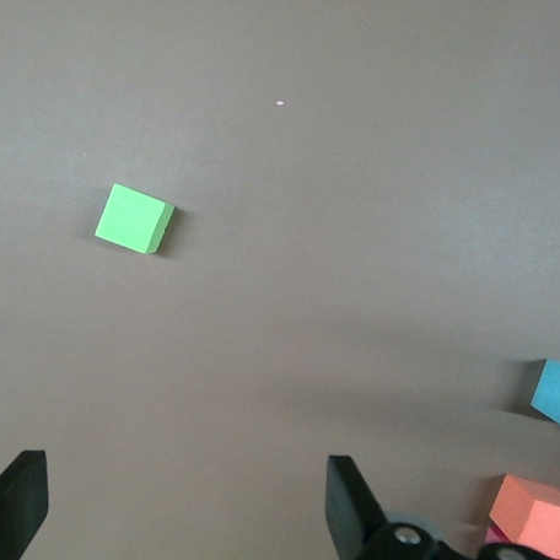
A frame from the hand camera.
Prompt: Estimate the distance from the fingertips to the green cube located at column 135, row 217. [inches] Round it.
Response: The fingertips are 15 in from the green cube located at column 135, row 217.

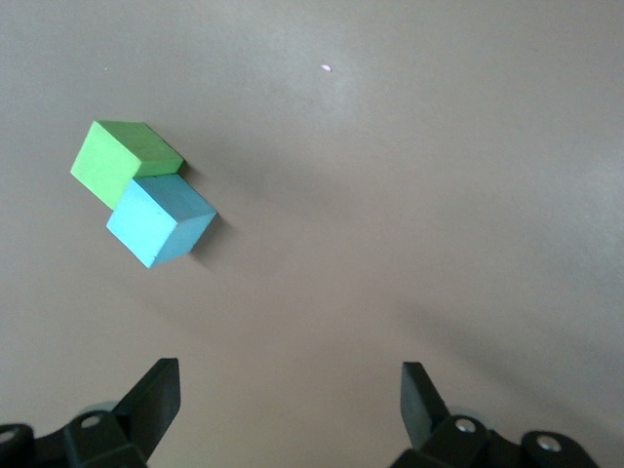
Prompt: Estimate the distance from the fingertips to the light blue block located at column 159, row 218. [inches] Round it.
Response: The fingertips are 9 in from the light blue block located at column 159, row 218.

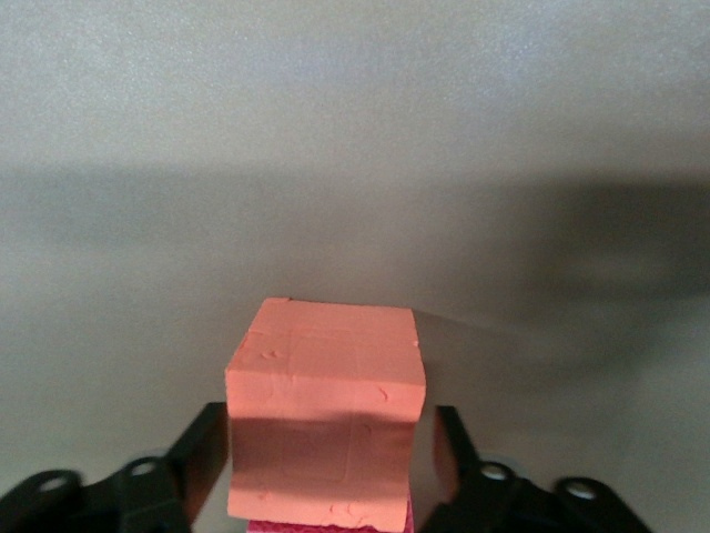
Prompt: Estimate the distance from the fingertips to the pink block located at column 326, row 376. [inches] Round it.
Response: The fingertips are 2 in from the pink block located at column 326, row 376.

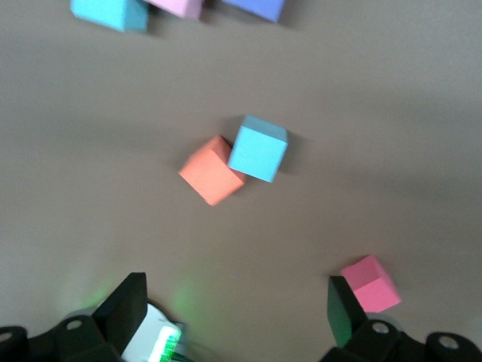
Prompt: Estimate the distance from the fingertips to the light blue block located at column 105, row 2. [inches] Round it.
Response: The fingertips are 13 in from the light blue block located at column 105, row 2.

